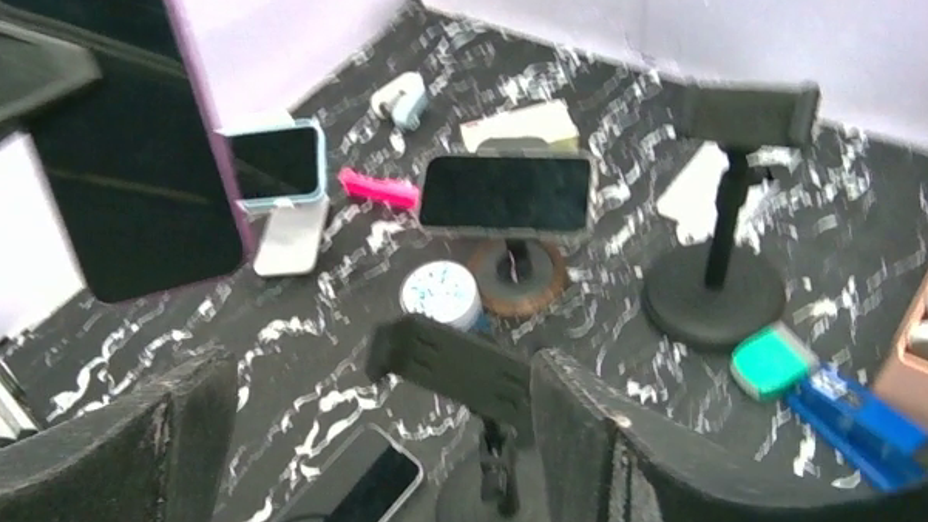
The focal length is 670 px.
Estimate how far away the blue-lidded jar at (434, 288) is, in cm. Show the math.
True size ≈ 6.8 cm
Edge pixels: (405, 279), (480, 303)
Apparent size = √((480 - 405)² + (303 - 279)²) = 79 px
Depth = focal length × true size / apparent size = 670 × 6.8 / 79 = 57.7 cm
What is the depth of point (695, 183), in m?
0.648
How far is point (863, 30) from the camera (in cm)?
59.7
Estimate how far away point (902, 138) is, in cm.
62.9
